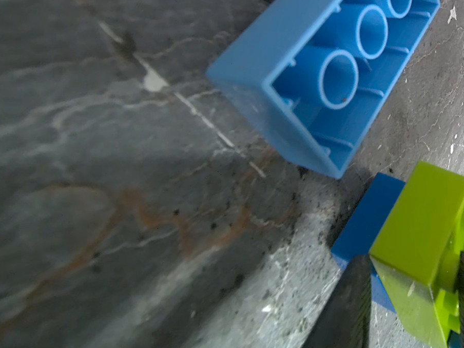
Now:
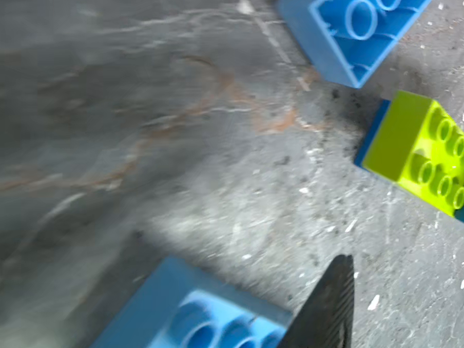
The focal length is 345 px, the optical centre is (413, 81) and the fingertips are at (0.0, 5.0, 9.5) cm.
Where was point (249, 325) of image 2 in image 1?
out of view
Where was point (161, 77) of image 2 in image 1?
out of view
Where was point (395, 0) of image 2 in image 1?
[382, 43]
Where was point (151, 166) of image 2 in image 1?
out of view
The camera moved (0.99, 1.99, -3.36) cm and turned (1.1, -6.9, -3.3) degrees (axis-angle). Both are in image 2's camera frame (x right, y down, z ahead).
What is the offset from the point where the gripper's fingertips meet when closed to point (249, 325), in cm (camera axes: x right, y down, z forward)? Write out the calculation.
In image 1: out of view, so can't triangulate
Depth ≈ 10.2 cm
Right of the camera ≈ -4.9 cm
Down from the camera ≈ 6.8 cm
From the fingertips = (right, down, depth) - fingertips = (-4.9, 6.8, 10.2) - (0.0, 5.0, 9.5) = (-4.9, 1.8, 0.7) cm
Is that point where the fingertips would close? no
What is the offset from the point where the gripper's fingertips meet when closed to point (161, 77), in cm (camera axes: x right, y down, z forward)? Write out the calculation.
In image 1: out of view, so can't triangulate
Depth ≈ 9.2 cm
Right of the camera = (x - centre x) * depth / focal length = (161 - 413) * 9.2 / 345 = -6.7 cm
Down from the camera = (y - centre y) * depth / focal length = (77 - 81) * 9.2 / 345 = -0.1 cm
From the fingertips = (right, down, depth) - fingertips = (-6.7, -0.1, 9.2) - (0.0, 5.0, 9.5) = (-6.7, -5.1, -0.3) cm
Is that point where the fingertips would close? no
